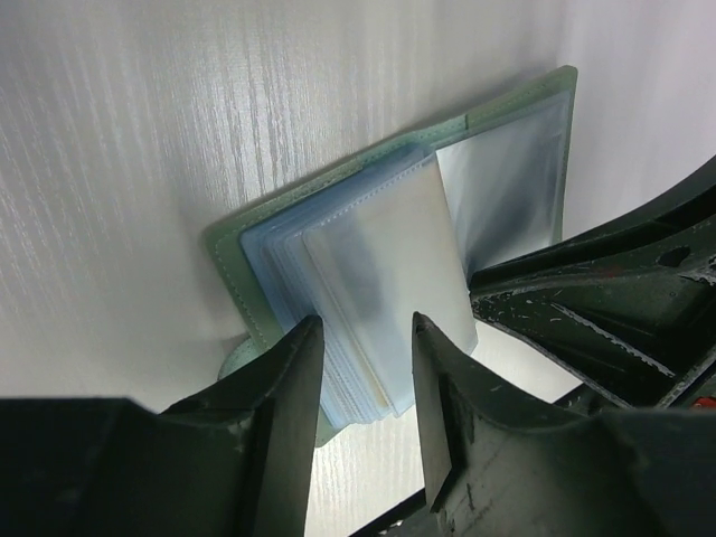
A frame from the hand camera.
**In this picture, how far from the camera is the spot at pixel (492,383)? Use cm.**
8.7 centimeters

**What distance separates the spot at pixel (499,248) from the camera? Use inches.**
8.2 inches

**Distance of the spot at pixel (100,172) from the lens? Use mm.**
110 millimeters

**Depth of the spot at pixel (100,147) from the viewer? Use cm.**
10.9 centimeters

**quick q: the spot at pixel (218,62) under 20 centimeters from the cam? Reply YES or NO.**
YES

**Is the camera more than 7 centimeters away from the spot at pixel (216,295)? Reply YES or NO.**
YES

